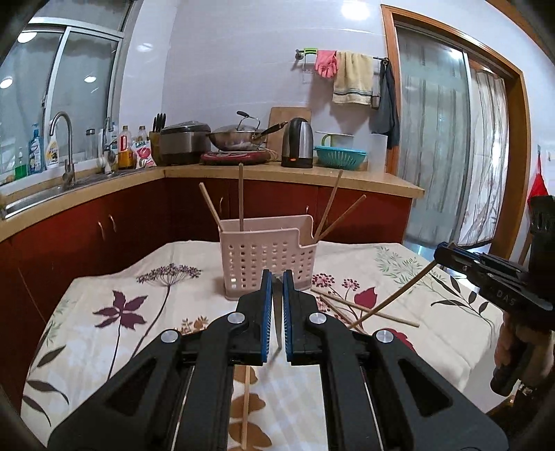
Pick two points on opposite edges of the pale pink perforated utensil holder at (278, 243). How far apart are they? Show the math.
True size ≈ 17.7 cm
Edge pixels: (222, 260), (315, 251)
Size in pixels = √((315 − 222)² + (260 − 251)²) = 93 px
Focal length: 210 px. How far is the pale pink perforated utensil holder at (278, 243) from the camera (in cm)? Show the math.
Depth = focal length × true size ÷ size in pixels = 210 × 17.7 ÷ 93 = 40.0 cm
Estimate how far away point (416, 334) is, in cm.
29.4
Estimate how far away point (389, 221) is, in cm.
75.7
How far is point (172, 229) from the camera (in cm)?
100.6
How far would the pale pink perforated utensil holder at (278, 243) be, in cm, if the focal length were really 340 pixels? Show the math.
Depth = focal length × true size ÷ size in pixels = 340 × 17.7 ÷ 93 = 64.7 cm
